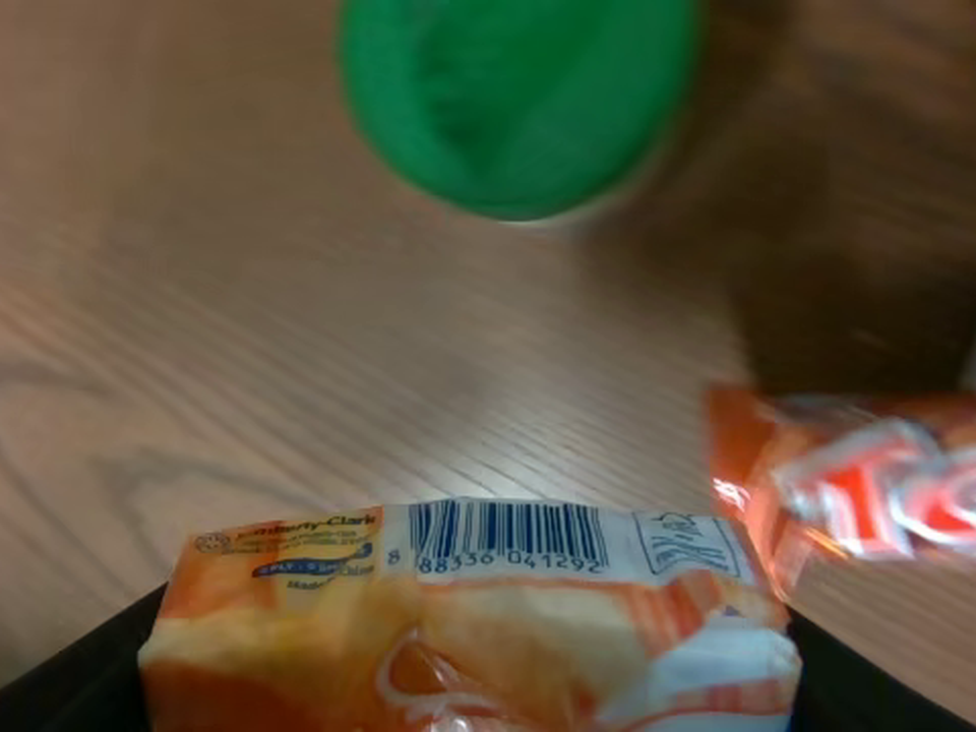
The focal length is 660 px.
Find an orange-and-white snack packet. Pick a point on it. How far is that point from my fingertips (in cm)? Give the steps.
Where the fingertips would meet: at (447, 601), depth ≈ 9.5 cm
Orange-and-white snack packet: at (464, 613), depth ≈ 7.0 cm
Forward = object depth − fingertip depth = 7.0 − 9.5 = -2.5 cm
Right of the fingertips ≈ 0.2 cm
Down from the fingertips ≈ -0.8 cm
Distance = √(forward² + right² + down²) = √((-2.5)² + 0.2² + (-0.8)²) = 2.6 cm
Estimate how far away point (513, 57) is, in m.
0.119
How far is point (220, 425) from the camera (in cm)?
24.9
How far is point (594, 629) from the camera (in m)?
0.068
